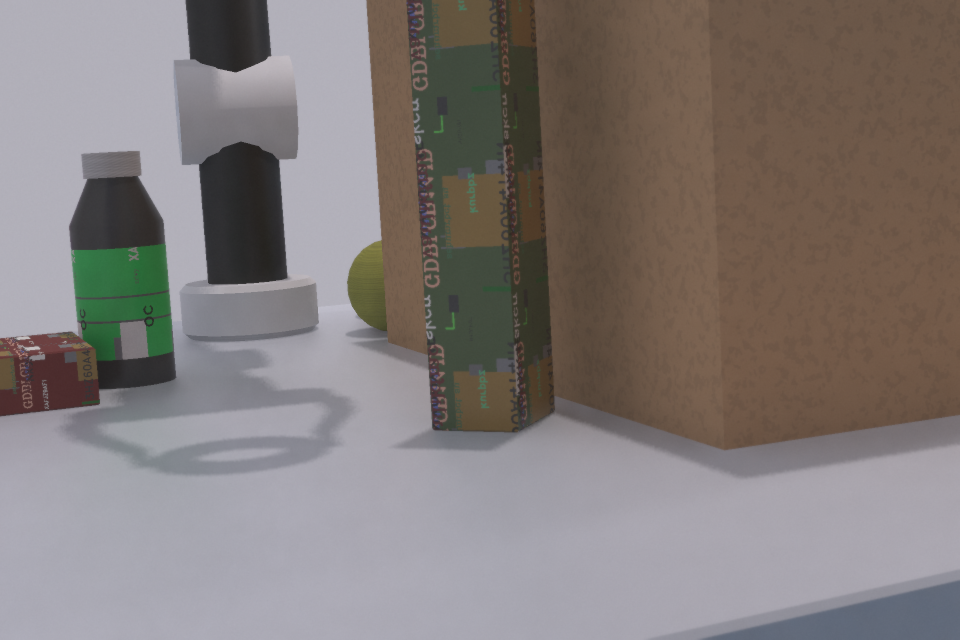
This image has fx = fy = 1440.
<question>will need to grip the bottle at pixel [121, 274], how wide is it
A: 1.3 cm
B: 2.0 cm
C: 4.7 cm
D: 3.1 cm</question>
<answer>C</answer>
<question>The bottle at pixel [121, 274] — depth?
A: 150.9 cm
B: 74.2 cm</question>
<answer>B</answer>
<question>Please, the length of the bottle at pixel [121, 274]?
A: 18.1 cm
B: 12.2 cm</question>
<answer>B</answer>
